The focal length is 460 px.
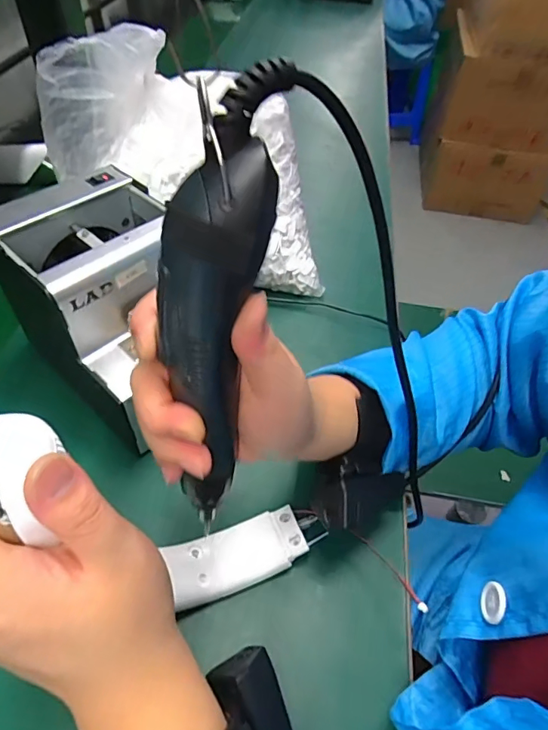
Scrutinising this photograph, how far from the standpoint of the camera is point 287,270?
0.51 m

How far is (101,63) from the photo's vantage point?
44.9cm

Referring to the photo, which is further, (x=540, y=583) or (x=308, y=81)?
(x=540, y=583)

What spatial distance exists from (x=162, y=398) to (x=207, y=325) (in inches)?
1.86

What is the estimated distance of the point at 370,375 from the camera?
308 millimetres

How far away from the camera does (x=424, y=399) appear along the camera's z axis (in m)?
0.31

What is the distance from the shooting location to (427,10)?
2.10 meters

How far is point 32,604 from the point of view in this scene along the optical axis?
6.72 inches

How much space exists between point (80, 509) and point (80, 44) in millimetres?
447

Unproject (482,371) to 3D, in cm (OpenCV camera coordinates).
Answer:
(15.3, 0.5, 34.2)

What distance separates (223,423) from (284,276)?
1.008ft

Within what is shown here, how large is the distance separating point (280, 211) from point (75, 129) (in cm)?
22.2

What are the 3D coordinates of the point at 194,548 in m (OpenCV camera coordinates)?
(-0.056, 0.128, 0.327)

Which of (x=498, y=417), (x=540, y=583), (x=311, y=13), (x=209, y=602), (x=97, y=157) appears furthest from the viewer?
(x=311, y=13)

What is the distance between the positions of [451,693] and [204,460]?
21.1cm

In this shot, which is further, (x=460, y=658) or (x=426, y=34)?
(x=426, y=34)

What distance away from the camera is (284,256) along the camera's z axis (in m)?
0.50

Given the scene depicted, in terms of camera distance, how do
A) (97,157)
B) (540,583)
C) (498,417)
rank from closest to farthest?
1. (540,583)
2. (498,417)
3. (97,157)

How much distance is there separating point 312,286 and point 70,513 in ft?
1.29

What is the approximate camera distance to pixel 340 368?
317 millimetres

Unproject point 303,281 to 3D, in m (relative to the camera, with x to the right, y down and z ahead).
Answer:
(0.032, -0.092, 0.513)

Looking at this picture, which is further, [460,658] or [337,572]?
[337,572]

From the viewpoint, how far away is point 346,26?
1.42 meters
